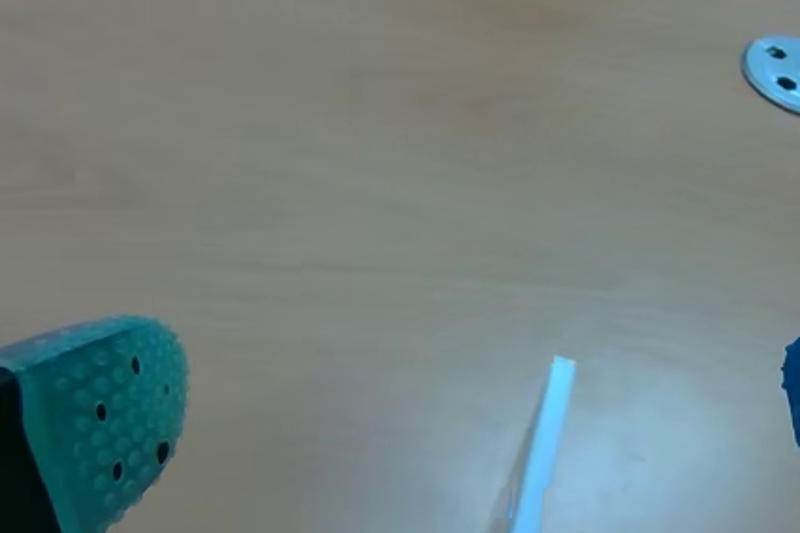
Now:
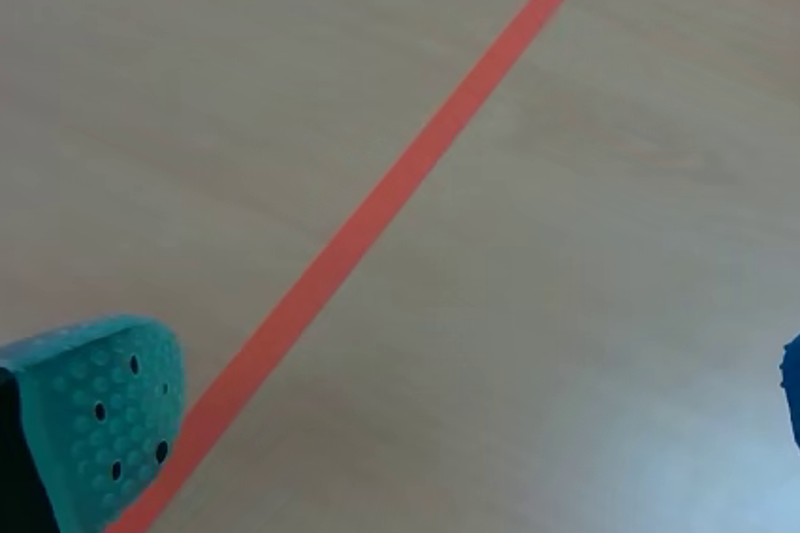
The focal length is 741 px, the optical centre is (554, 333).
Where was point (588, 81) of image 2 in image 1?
out of view
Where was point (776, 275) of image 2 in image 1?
[183, 317]
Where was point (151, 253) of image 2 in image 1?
out of view
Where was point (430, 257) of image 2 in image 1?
out of view
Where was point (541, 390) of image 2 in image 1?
out of view
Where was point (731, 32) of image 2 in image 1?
[154, 26]
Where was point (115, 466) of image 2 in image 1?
on the gripper
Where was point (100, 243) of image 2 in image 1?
out of view
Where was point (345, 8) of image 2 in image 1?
out of view
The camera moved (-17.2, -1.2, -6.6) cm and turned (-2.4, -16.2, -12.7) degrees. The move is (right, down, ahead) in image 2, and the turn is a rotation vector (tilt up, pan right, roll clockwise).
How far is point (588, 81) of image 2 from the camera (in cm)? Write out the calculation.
In image 1: out of view, so can't triangulate
Depth by eye ≈ 45.2 cm
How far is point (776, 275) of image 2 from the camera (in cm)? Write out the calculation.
In image 1: (183, 317)
Lens distortion: small
With the camera's turn undone = (183, 317) rotated by (2.4, 16.2, 12.7) degrees = (430, 236)
Parallax in x = 430 − 776 = -346 px
Pixels from centre = 430 − 554 = -124 px
Depth = (focal length × move right − pixels from centre × move ahead) ÷ parallax = (741 × (-17.2) − (-124) × (-6.6)) ÷ (-346) = (-12745.2 − 818.4) ÷ (-346) = -13563.6 ÷ (-346) = 39.2 cm
